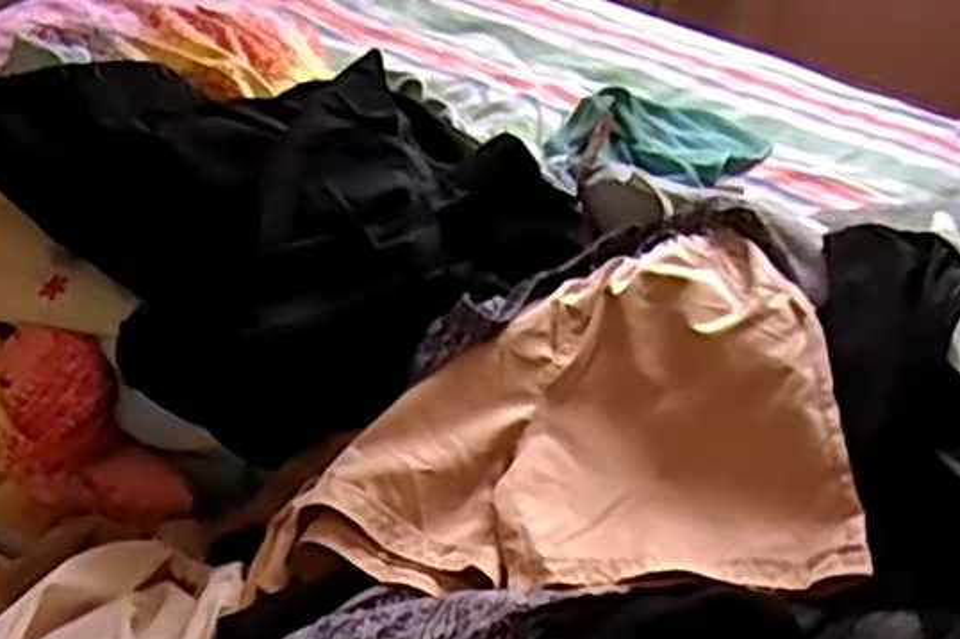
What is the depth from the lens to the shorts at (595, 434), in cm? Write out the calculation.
Edges: (249, 567), (870, 558)
True span across the view ≈ 45.6 cm
Span in pixels = √((870 - 249)² + (567 - 558)²) = 621 px
Focal length ≈ 1130 px
Depth = focal length × true span / span in pixels = 1130 × 45.6 / 621 = 83.0 cm
